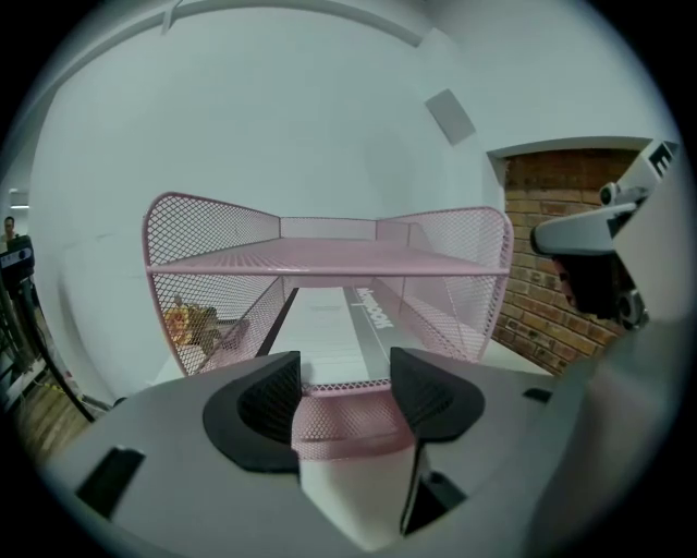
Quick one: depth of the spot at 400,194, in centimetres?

About 54.2cm.

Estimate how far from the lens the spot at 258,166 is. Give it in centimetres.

About 37.4cm.

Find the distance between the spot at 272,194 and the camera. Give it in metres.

About 0.409m.

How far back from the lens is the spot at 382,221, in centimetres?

About 33.5cm.

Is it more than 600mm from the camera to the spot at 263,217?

No.

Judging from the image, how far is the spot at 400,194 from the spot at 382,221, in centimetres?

About 29.8cm.

